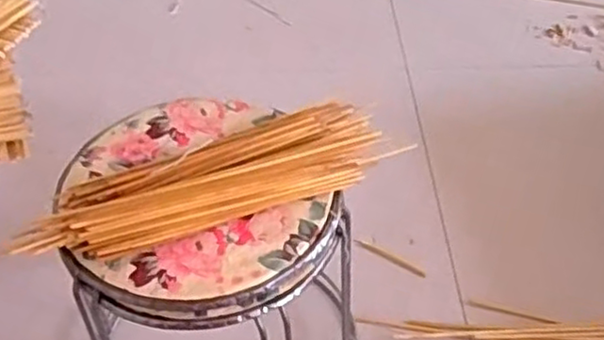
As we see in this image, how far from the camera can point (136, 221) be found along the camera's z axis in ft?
2.023

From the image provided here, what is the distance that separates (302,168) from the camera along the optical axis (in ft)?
2.202

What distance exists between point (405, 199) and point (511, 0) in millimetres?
673

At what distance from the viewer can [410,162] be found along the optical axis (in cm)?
117.4

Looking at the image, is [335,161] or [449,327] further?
[449,327]

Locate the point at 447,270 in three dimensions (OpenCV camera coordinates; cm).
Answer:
(22.6, 15.7, 102.1)

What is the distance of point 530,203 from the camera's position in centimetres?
106.8

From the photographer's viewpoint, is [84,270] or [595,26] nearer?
[84,270]

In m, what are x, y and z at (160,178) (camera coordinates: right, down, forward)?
(-0.135, 0.010, 0.658)

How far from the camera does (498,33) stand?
1.458 metres

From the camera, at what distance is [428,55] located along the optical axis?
1.413m

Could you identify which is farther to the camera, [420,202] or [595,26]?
[595,26]

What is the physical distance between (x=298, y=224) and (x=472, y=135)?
2.179 ft

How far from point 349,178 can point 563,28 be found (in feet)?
3.238

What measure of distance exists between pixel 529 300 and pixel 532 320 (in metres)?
0.032

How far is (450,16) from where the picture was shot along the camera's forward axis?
150.3 cm

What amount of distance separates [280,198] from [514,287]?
0.492 m

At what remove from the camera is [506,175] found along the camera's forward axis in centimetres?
112.9

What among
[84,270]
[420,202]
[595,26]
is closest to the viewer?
[84,270]

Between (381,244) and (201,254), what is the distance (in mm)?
484

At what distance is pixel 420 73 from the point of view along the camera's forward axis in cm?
137.2

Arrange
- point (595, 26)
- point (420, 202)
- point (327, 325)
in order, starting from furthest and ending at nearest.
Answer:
point (595, 26) → point (420, 202) → point (327, 325)

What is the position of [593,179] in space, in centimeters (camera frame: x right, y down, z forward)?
(48.3, 1.7, 109.6)
